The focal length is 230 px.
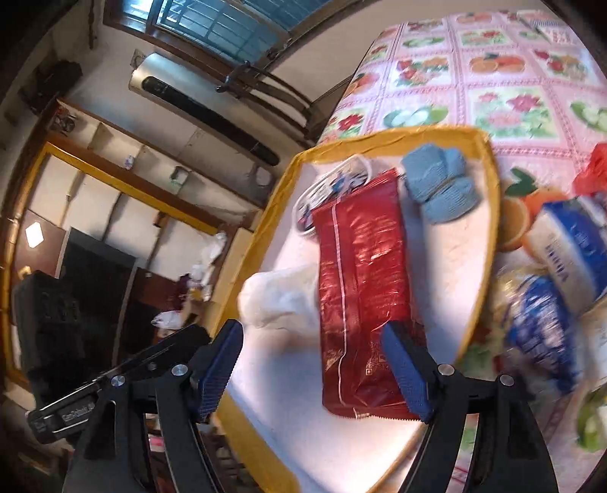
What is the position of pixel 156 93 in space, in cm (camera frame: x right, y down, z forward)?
(-113.1, -123.3, 109.7)

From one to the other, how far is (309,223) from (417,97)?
22.7cm

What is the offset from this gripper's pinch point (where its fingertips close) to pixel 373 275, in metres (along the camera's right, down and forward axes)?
(0.038, -0.028, 0.010)

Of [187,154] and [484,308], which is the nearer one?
[484,308]

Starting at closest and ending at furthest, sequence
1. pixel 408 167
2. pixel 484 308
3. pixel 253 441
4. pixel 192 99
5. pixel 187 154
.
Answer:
pixel 484 308, pixel 408 167, pixel 253 441, pixel 192 99, pixel 187 154

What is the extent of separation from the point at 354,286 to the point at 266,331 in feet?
0.483

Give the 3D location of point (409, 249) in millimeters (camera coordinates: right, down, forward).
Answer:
(80, -9, 174)

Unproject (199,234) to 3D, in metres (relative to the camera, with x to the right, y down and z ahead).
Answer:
(-0.971, -0.236, 1.887)

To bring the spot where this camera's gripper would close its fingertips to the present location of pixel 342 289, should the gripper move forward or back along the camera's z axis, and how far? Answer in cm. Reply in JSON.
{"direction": "forward", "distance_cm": 2.4}

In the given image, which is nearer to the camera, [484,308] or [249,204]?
[484,308]

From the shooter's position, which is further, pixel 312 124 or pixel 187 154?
pixel 187 154

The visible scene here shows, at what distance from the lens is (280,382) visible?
0.212m

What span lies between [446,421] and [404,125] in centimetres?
28.4

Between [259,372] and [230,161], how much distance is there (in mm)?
2058

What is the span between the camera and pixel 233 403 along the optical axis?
23.2 cm

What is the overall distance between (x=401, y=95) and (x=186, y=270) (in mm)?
2049

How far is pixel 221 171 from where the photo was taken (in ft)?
6.181

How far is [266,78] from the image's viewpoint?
1.109 metres

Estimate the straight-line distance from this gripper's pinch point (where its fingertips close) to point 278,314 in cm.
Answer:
9.3

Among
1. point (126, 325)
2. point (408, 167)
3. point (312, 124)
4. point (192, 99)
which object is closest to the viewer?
point (408, 167)

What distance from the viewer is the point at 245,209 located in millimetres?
2065

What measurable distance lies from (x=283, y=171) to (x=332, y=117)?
1693mm

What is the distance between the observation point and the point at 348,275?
0.499 ft

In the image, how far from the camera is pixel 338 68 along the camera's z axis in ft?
3.578

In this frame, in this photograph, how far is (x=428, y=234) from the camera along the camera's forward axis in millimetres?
167

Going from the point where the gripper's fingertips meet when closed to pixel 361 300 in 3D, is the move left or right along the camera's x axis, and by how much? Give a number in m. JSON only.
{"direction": "right", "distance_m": 0.031}

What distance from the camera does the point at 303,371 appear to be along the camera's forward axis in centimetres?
19.8
